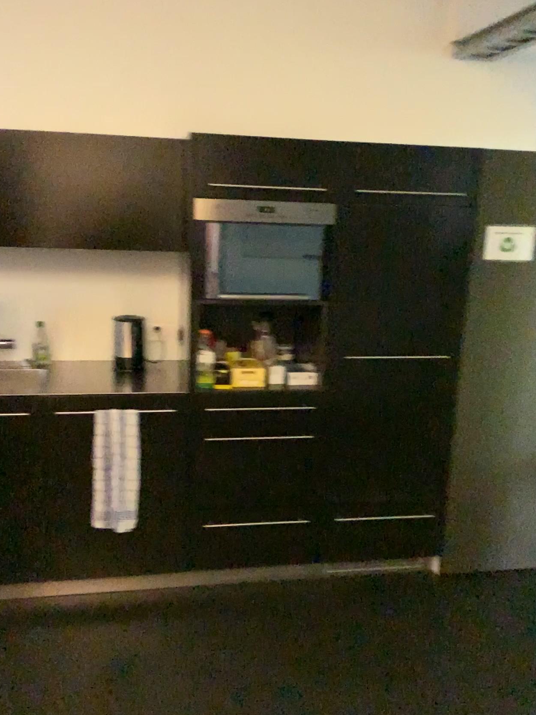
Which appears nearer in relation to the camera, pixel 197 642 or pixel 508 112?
pixel 197 642

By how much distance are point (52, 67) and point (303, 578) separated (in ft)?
8.06

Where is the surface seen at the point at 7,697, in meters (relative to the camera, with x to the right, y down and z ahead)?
(-0.86, 1.12, 2.23)

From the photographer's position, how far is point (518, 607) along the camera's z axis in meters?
2.89

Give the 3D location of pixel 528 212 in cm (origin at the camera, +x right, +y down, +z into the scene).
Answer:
(108, -60, 283)

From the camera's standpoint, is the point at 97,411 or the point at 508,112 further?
the point at 508,112

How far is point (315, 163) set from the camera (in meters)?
2.63

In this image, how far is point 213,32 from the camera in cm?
302

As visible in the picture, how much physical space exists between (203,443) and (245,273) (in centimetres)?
71

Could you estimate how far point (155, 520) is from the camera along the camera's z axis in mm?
2812

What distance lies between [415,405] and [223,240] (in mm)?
1087

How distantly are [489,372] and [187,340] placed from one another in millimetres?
1325

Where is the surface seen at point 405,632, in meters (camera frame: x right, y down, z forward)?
(0.55, 1.09, 2.68)

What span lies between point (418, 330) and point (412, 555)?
41.1 inches

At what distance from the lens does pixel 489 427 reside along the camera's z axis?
3044 millimetres

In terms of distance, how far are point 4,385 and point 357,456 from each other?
1.49 metres

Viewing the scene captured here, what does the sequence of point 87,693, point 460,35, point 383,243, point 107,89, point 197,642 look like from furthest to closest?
point 460,35, point 107,89, point 383,243, point 197,642, point 87,693

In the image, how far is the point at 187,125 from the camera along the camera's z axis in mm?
3075

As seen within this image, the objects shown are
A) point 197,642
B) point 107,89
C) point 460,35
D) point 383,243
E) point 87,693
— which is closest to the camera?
point 87,693

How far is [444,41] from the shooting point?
323cm

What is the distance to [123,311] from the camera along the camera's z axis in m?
3.20

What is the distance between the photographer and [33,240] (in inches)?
108

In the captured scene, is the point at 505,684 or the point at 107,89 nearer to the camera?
the point at 505,684
